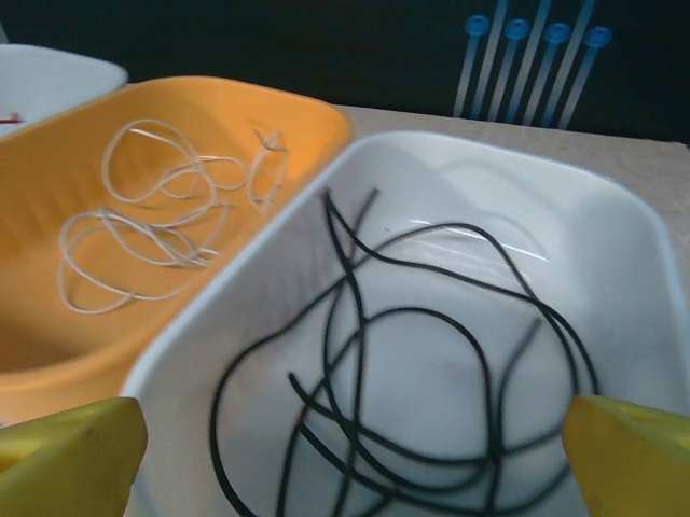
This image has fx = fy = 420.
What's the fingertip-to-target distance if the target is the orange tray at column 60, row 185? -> Estimated at 25.0 centimetres.
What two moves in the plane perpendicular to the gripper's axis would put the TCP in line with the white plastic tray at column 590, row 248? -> Move the gripper 13.3 centimetres to the right and 2.3 centimetres down.
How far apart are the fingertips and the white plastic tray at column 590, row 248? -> My estimate: 19.8 centimetres.
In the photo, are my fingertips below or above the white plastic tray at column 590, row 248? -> In the photo, the fingertips are below the white plastic tray at column 590, row 248.
